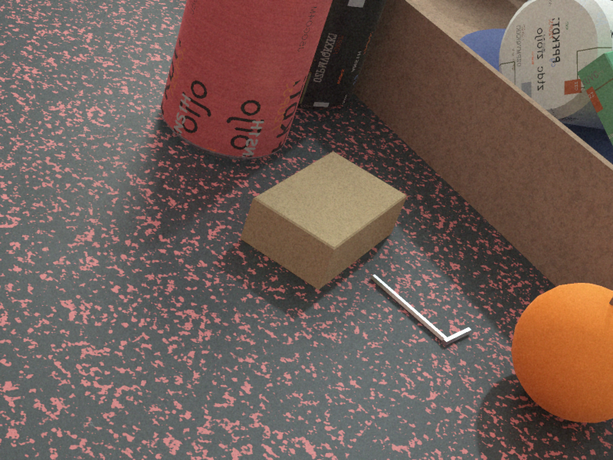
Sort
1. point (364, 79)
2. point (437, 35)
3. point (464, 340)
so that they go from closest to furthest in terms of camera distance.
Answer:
point (464, 340) → point (437, 35) → point (364, 79)

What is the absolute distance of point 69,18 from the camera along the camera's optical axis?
660mm

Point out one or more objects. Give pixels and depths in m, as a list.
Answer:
- hex key (417, 315): 0.513 m

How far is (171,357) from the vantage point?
1.456 feet

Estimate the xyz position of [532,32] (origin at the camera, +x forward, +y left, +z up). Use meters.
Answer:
(0.678, -0.145, 0.126)

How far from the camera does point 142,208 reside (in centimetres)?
52.2

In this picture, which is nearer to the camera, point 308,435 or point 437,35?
point 308,435

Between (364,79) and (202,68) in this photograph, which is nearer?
(202,68)

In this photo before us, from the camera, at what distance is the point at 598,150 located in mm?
715

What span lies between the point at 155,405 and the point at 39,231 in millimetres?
114

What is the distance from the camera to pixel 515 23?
0.69m

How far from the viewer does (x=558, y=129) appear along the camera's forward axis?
1.841 feet

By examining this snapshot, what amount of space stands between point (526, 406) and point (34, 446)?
0.22 meters

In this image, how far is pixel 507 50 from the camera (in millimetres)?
692

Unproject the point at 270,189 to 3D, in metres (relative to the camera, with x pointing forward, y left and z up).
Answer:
(0.520, 0.018, 0.020)

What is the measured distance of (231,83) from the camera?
55.1cm

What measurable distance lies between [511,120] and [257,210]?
164mm

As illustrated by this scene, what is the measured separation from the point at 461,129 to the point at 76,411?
12.07 inches
